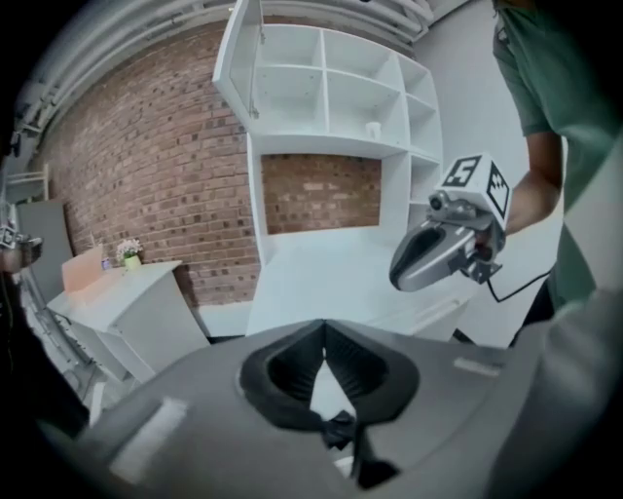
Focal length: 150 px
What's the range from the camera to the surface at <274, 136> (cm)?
The surface at <274, 136> is at a depth of 47 centimetres.
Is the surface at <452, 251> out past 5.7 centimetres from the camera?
yep
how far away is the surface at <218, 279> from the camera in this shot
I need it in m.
The distance from the camera to the surface at <218, 279> is 0.85 metres.
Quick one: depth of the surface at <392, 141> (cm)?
The camera is separated from the surface at <392, 141> by 65 centimetres.
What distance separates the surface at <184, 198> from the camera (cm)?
The surface at <184, 198> appears at a camera distance of 66 centimetres.
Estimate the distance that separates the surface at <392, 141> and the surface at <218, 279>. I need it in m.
Straight-line distance, the surface at <392, 141> to the surface at <218, 279>: 1.34 metres.
